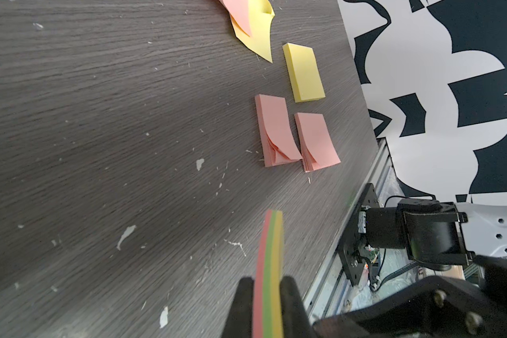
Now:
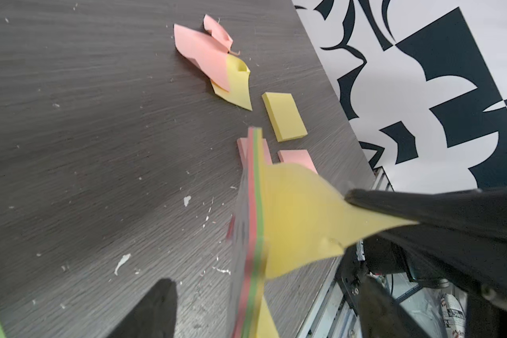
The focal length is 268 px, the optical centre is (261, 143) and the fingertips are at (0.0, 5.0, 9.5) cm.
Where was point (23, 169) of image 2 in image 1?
out of view
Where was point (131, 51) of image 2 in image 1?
out of view
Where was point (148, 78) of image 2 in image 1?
[157, 5]
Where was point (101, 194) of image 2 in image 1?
[100, 151]
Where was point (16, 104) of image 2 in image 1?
out of view
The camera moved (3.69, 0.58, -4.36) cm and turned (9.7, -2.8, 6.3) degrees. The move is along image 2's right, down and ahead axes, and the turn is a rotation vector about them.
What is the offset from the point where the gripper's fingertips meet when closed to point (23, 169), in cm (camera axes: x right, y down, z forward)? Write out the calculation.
In image 1: out of view, so can't triangulate
Estimated depth ≈ 18.1 cm
Right of the camera = (x − centre x) × depth ÷ focal length = (23 − 261) × 18.1 ÷ 268 = -16.1 cm
Down from the camera = (y − centre y) × depth ÷ focal length = (169 − 143) × 18.1 ÷ 268 = 1.8 cm
Offset = (right, down, depth) − fingertips = (-16.1, 1.8, 18.1) − (0.0, 5.0, 9.5) = (-16.1, -3.2, 8.6) cm
If I closed now, would that point be between the fingertips? no
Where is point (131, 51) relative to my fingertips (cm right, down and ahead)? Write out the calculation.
In image 1: out of view, so can't triangulate
Estimated depth ≈ 27.7 cm
Right of the camera ≈ -13.5 cm
Down from the camera ≈ -8.9 cm
Offset = (right, down, depth) − fingertips = (-13.5, -8.9, 27.7) − (0.0, 5.0, 9.5) = (-13.5, -13.9, 18.2) cm
If I closed now, would that point be between the fingertips? no
